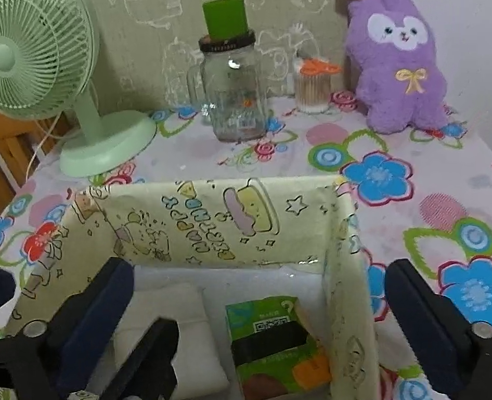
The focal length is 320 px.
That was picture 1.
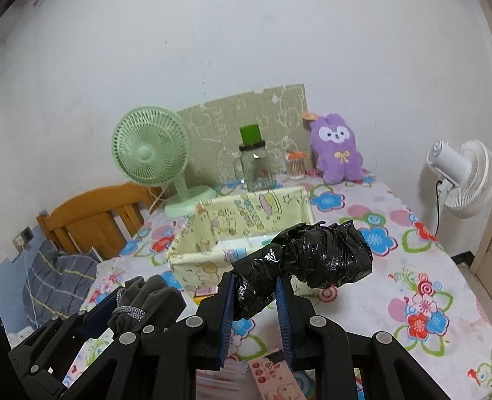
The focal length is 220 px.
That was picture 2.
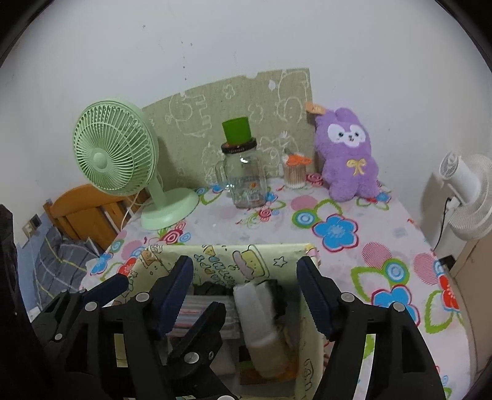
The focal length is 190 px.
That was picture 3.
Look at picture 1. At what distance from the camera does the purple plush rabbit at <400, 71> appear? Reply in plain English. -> Depth: 13.8 inches.
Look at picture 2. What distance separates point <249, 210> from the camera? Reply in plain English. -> About 15.1 inches.
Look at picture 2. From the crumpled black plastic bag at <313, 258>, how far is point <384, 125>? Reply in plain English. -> Around 28.0 inches.
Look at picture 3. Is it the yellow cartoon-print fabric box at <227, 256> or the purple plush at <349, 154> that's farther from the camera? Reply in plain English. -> I'd go with the purple plush.
